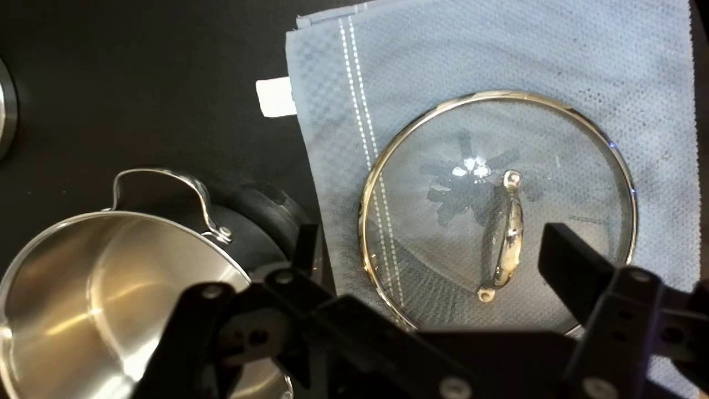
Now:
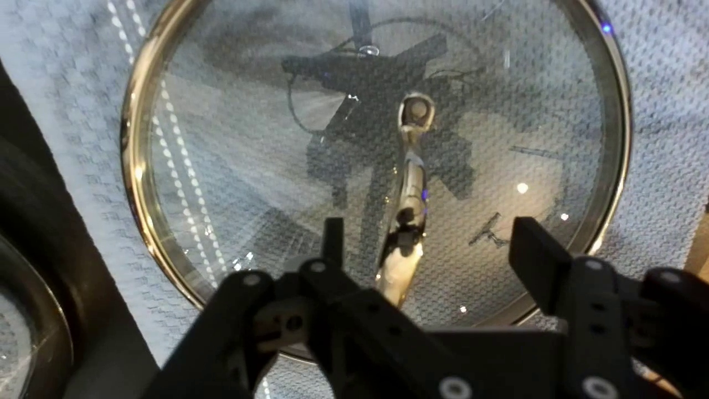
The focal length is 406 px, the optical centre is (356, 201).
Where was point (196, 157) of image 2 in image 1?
[392, 216]
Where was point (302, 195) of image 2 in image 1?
[448, 236]
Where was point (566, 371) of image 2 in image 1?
on the gripper
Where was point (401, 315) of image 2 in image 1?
on the gripper
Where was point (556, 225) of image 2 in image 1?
[604, 250]
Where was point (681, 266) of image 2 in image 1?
[698, 277]
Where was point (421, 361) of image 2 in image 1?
on the gripper
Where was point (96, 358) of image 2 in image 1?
hidden
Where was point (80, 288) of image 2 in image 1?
hidden
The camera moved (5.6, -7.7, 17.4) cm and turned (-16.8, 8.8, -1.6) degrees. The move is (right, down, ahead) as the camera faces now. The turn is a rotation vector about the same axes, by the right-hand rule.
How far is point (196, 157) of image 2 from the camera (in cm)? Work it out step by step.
In image 1: (392, 216)
Lens distortion: small
With the camera's turn undone = (392, 216) rotated by (16.8, -8.8, 1.6) degrees = (330, 95)
Parallax in x = 330 - 196 = 134 px
Pixels from centre = 330 - 356 = -26 px
Depth = (focal length * move right - pixels from centre * move ahead) / parallax = (406 * 5.6 - (-26) * 17.4) / 134 = (2273.6 - (-452.4)) / 134 = 2726 / 134 = 20.3 cm
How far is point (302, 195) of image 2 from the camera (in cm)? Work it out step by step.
In image 1: (448, 236)
Lens distortion: small
With the camera's turn undone = (448, 236) rotated by (16.8, -8.8, 1.6) degrees = (385, 118)
Parallax in x = 385 - 302 = 83 px
Pixels from centre = 385 - 356 = 29 px
Depth = (focal length * move right - pixels from centre * move ahead) / parallax = (406 * 5.6 - 29 * 17.4) / 83 = (2273.6 - 504.6) / 83 = 1769 / 83 = 21.3 cm
